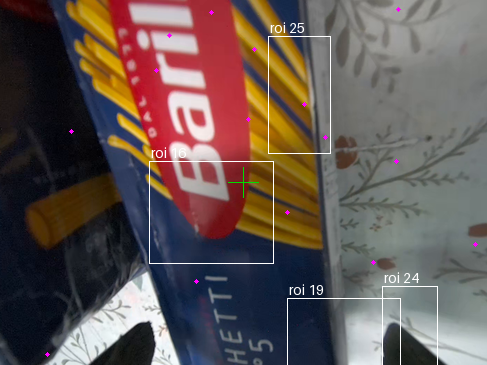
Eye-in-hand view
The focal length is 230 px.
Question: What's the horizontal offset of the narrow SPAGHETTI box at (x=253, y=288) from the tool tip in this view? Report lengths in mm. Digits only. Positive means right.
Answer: -4

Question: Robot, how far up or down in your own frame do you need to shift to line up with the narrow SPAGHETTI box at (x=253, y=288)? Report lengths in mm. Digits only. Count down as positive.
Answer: -31

